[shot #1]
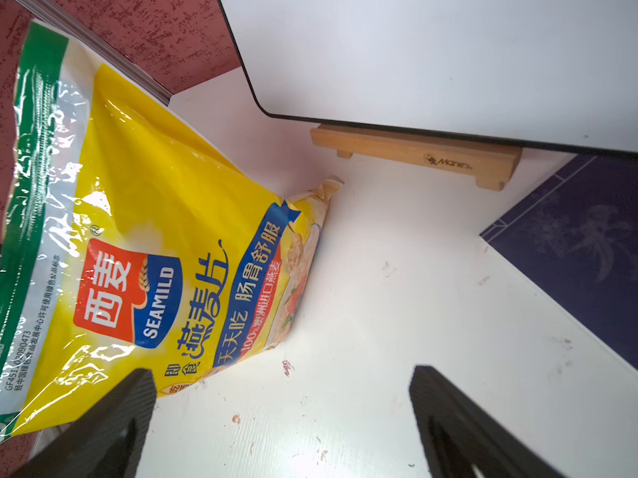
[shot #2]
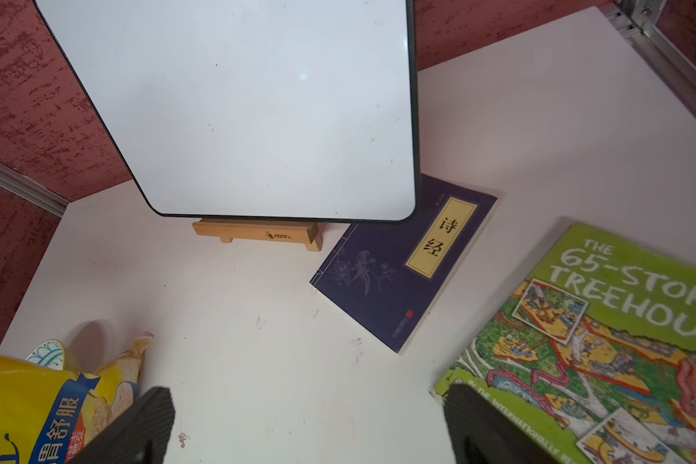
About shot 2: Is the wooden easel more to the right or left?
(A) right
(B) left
(B)

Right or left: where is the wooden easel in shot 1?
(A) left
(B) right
(B)

